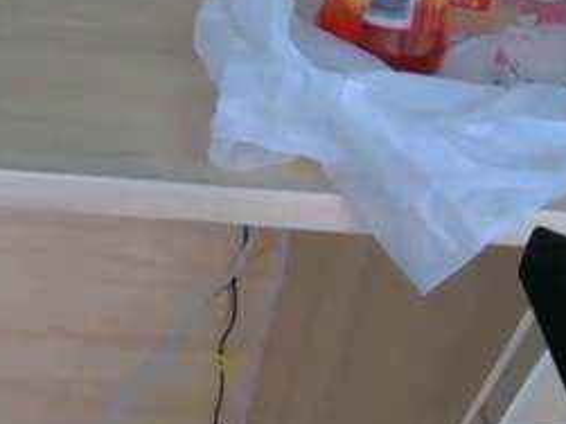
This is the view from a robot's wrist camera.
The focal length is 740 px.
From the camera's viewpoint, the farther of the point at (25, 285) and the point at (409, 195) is the point at (25, 285).
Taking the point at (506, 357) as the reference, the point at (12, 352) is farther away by 57.6 centimetres.
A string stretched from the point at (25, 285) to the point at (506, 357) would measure 66.6 centimetres.
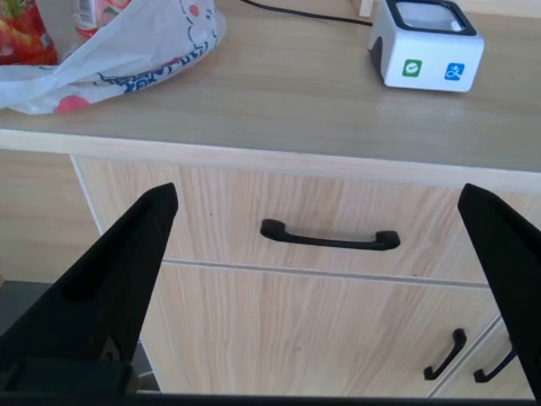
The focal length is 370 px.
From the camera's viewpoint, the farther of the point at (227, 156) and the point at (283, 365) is the point at (283, 365).
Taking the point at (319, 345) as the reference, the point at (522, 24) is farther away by 11.7 centimetres.
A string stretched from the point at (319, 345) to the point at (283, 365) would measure 8.1 centimetres.
